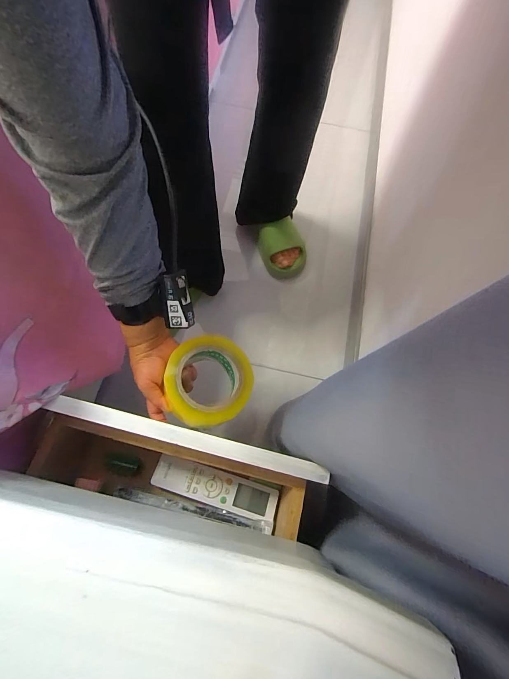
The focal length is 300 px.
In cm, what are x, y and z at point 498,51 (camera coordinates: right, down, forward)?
(30.0, -35.4, 37.3)

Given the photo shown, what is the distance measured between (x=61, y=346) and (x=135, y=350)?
0.12m

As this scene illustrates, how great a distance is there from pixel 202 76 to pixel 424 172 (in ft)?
1.22

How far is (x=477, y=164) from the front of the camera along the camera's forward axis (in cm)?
37.1

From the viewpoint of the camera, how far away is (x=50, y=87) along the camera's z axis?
0.18 m

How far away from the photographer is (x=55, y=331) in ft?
1.35

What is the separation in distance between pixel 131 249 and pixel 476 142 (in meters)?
0.44

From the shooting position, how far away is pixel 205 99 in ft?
1.36

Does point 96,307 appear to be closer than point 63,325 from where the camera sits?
No

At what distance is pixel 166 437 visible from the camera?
1.215 feet

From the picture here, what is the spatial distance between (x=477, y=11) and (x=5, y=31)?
23.74 inches

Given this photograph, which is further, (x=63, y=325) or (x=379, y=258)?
(x=379, y=258)

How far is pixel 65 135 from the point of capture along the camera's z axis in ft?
0.70

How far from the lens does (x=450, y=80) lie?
470 millimetres

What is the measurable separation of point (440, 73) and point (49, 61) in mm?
609

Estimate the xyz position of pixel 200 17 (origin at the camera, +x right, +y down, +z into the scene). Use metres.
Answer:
(-0.064, -0.380, 0.358)

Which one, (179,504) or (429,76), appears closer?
(179,504)

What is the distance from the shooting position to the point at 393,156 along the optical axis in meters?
0.65

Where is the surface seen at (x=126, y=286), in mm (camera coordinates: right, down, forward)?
(-141, -58, 333)

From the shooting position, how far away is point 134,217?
12.09 inches

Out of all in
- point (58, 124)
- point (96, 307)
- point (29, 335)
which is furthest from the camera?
point (96, 307)

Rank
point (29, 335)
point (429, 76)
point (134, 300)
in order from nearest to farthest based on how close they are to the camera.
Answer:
point (134, 300) → point (29, 335) → point (429, 76)

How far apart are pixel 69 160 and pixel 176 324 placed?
0.620ft
